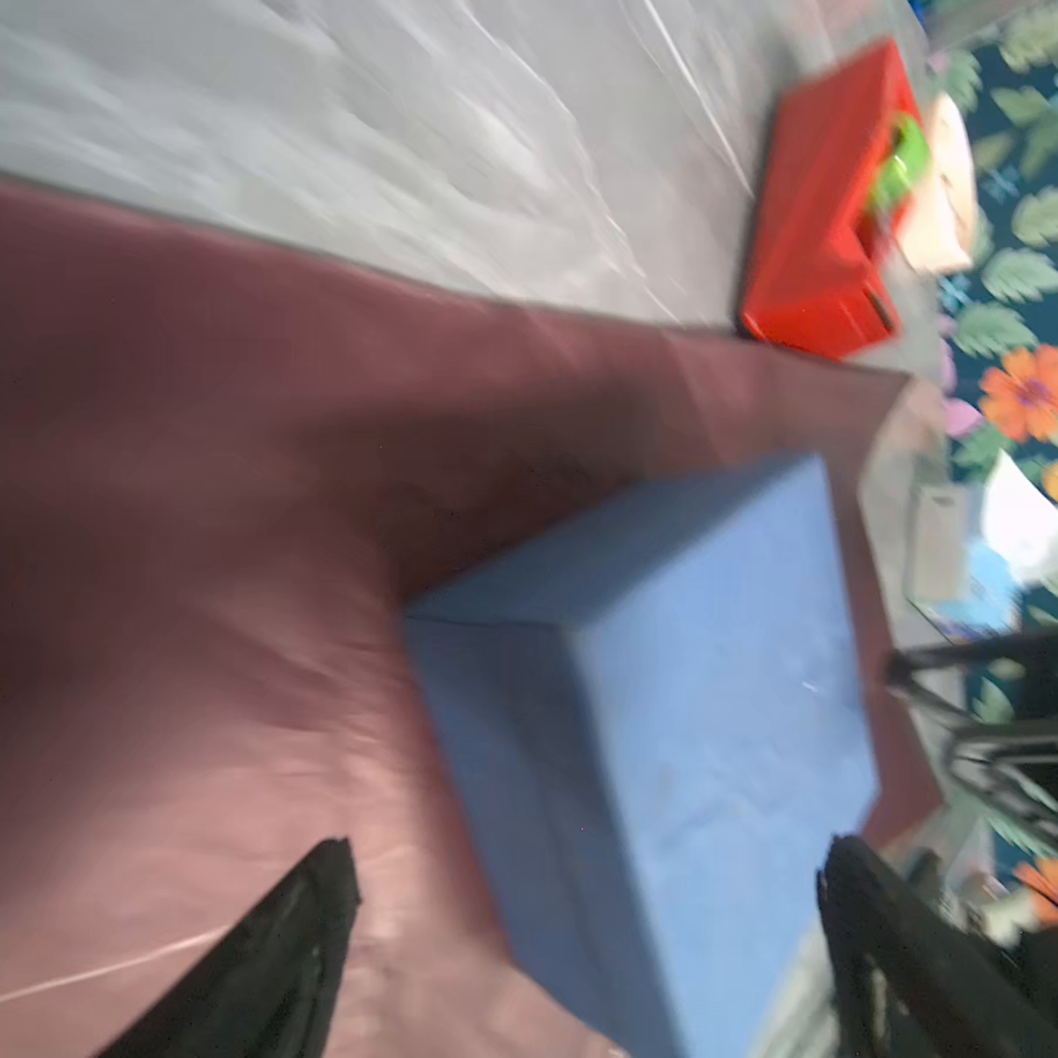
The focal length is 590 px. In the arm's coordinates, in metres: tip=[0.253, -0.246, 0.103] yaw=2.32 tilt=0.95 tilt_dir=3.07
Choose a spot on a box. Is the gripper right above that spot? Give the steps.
Box: at (654, 733)
Going straight down, the gripper lands at: (342, 769)
Offset right in the picture ≈ 0.040 m
Offset up in the picture ≈ 0.012 m
Picture right, in the arm's axes = (cos(yaw), sin(yaw)) = (cos(2.32), sin(2.32)) = (-0.681, 0.732)
Picture up, in the arm's axes = (-sin(yaw), cos(yaw)) = (-0.732, -0.681)
Move = offset right × picture right + offset up × picture up = 0.040 × (-0.681, 0.732) + 0.012 × (-0.732, -0.681) = (-0.036, 0.021) m
Target = tip + move = (0.253, -0.246) + (-0.036, 0.021) = (0.217, -0.225) m
Distance to move = √((-0.036)² + 0.021²) = 0.042 m
Lined up (within 0.02 m)? 0.042 ≥ 0.02, so no
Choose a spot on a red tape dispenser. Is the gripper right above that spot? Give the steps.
Red tape dispenser: at (826, 230)
Going straight down, the gripper lands at: (342, 769)
Offset right in the picture ≈ 0.205 m
Offset up in the picture ≈ 0.213 m
Picture right, in the arm's axes = (cos(yaw), sin(yaw)) = (cos(2.32), sin(2.32)) = (-0.681, 0.732)
Picture up, in the arm's axes = (-sin(yaw), cos(yaw)) = (-0.732, -0.681)
Move = offset right × picture right + offset up × picture up = 0.205 × (-0.681, 0.732) + 0.213 × (-0.732, -0.681) = (-0.296, 0.005) m
Target = tip + move = (0.253, -0.246) + (-0.296, 0.005) = (-0.043, -0.241) m
Distance to move = √((-0.296)² + 0.005²) = 0.296 m
Lined up (within 0.02 m)? 0.296 ≥ 0.02, so no
